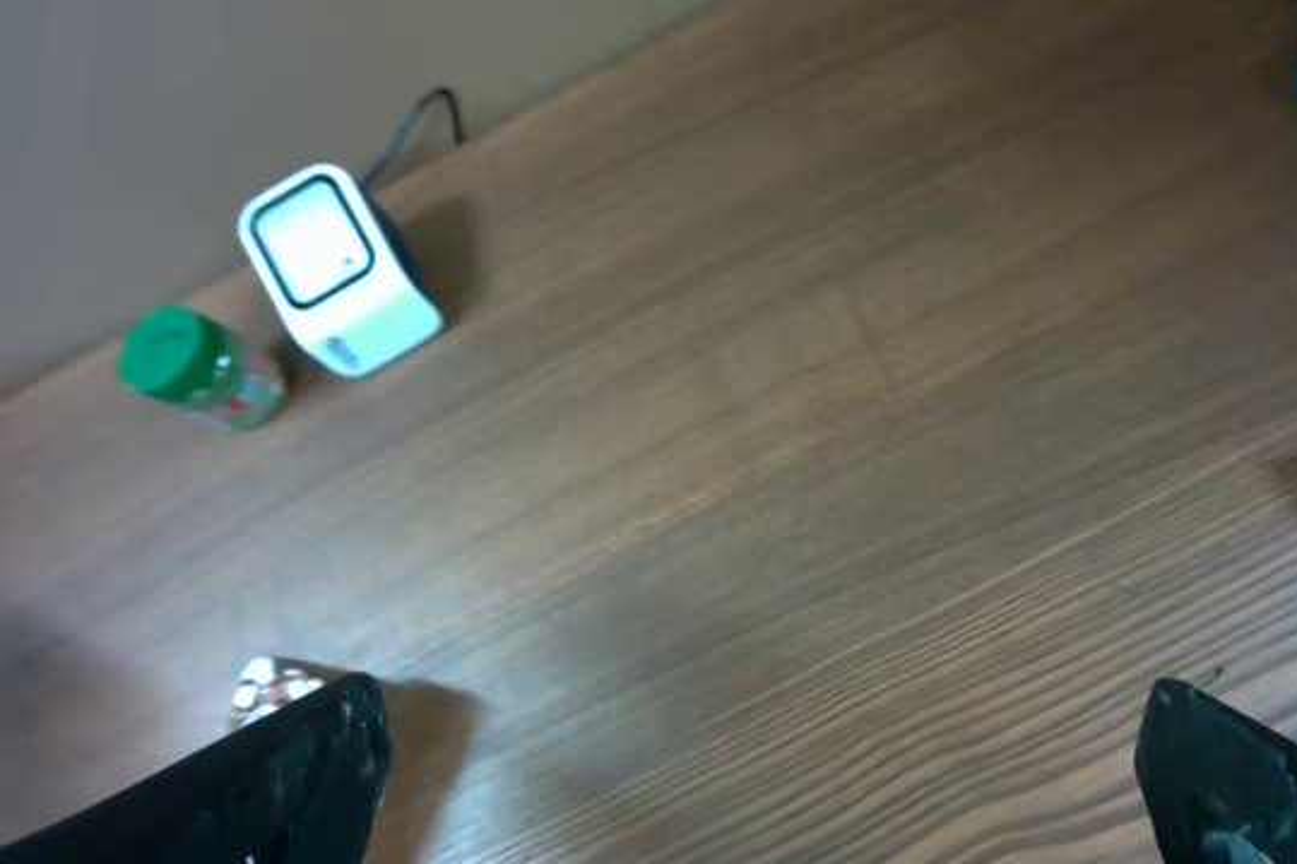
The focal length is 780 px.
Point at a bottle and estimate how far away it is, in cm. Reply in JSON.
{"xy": [188, 362], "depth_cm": 51.6}
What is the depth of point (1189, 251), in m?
0.49
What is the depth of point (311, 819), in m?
0.08
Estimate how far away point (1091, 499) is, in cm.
45.1
